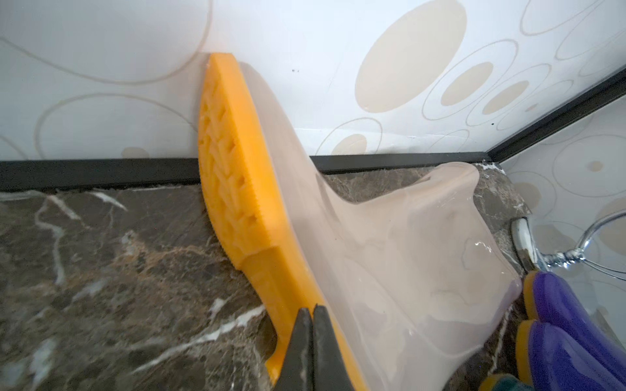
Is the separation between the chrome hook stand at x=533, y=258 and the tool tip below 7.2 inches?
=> no
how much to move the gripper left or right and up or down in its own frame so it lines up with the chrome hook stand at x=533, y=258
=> 12.6 inches right; 5.1 inches down
